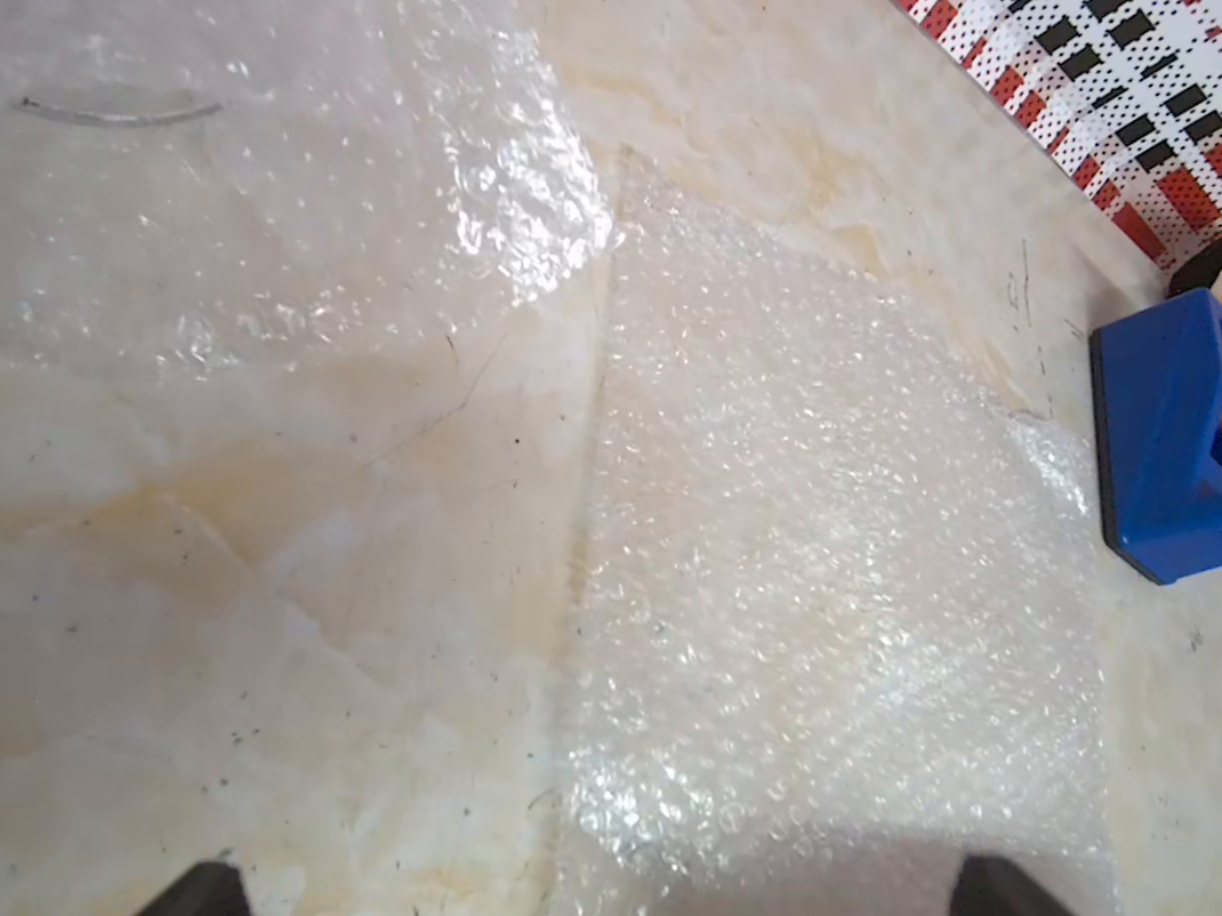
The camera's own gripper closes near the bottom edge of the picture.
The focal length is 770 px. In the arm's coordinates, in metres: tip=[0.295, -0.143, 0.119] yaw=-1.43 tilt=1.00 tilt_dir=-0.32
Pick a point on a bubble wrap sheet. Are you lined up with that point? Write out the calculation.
Bubble wrap sheet: at (831, 708)
Where the gripper would land if lowered straight down: (332, 856)
Error right in the image ≈ 0.170 m
Error up in the image ≈ 0.040 m
Image right, in the arm's axes = (cos(yaw), sin(yaw)) = (cos(-1.43), sin(-1.43)) = (0.140, -0.990)
Image up, in the arm's axes = (-sin(yaw), cos(yaw)) = (0.990, 0.140)
Move = error right * image right + error up * image up = 0.170 * (0.140, -0.990) + 0.040 * (0.990, 0.140) = (0.063, -0.163) m
Target = tip + move = (0.295, -0.143) + (0.063, -0.163) = (0.358, -0.306) m
Length of the move = sqrt(0.063^2 + (-0.163)^2) = 0.175 m
Lined up (within 0.02 m)? 0.175 >= 0.02, so no
